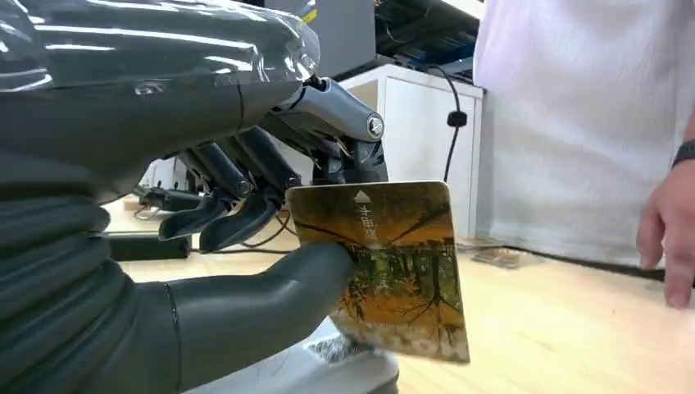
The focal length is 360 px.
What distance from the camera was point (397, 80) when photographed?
1.573ft

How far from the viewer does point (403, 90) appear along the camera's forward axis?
48.5cm

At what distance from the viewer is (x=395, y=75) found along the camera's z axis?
1.566 feet
